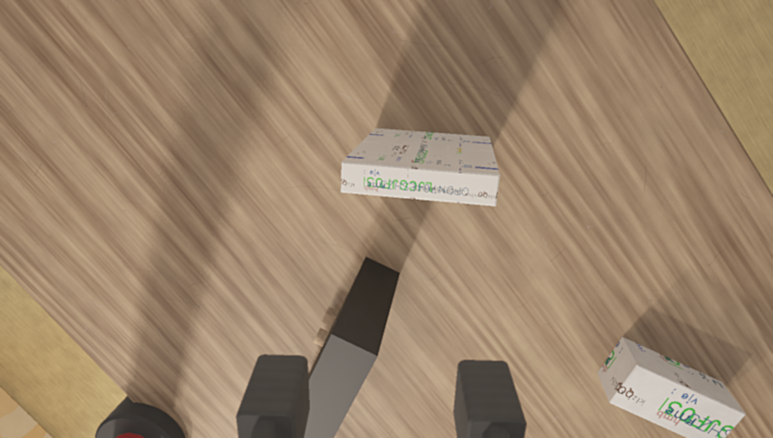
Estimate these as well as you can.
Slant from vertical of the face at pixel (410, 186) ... 90 degrees
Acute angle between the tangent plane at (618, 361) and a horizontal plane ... 90 degrees
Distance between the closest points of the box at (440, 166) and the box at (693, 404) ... 18.7cm
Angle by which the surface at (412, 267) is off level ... 0 degrees
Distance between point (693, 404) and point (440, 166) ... 28.4cm
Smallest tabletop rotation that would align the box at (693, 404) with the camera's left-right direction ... 23 degrees
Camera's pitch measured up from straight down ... 20 degrees
